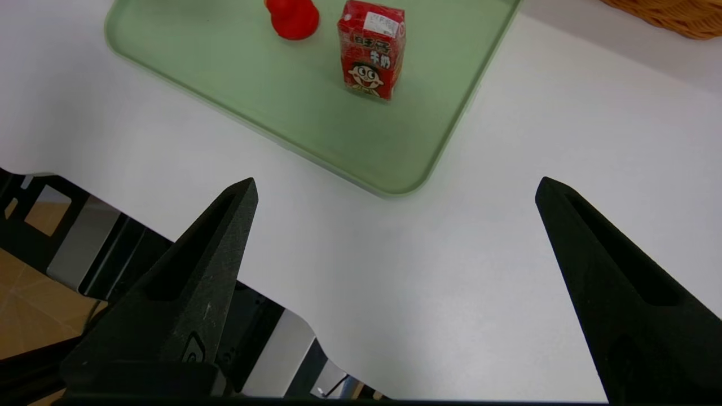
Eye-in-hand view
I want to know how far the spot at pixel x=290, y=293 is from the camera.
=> 35.9 centimeters, roughly.
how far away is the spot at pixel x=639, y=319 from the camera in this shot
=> That's 6.8 centimeters.
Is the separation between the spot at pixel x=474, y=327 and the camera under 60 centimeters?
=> Yes.
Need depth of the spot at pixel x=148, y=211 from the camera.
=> Its depth is about 37.8 centimeters.
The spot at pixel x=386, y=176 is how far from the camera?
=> It's 35.8 centimeters away.
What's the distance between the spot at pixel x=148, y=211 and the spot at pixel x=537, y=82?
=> I'd say 41.4 centimeters.
